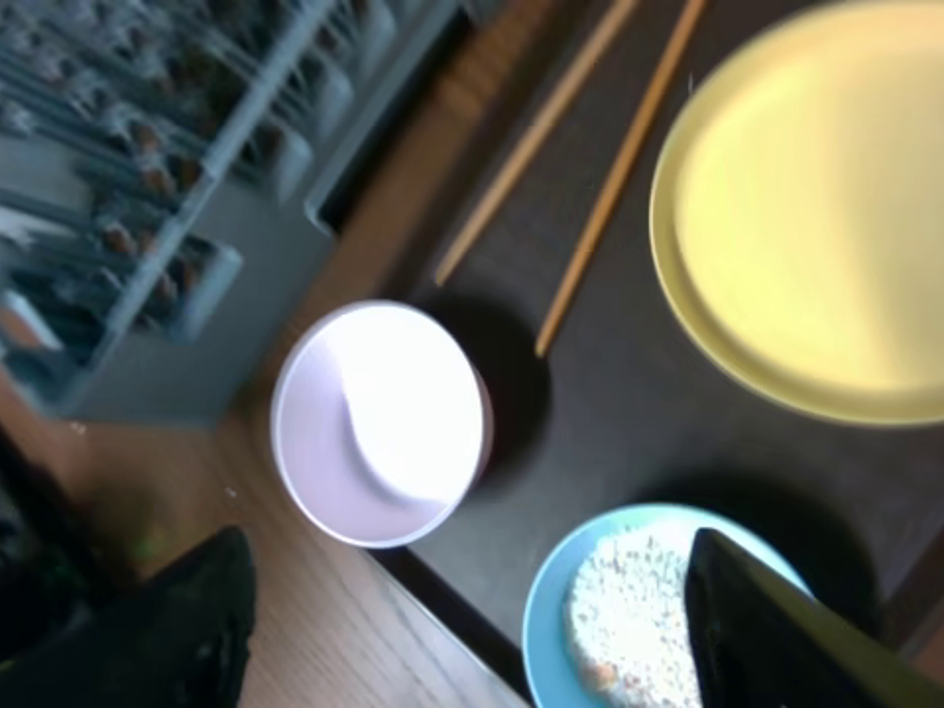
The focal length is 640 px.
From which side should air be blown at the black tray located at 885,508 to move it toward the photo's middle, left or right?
right
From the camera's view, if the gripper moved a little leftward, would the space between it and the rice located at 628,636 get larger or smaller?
larger
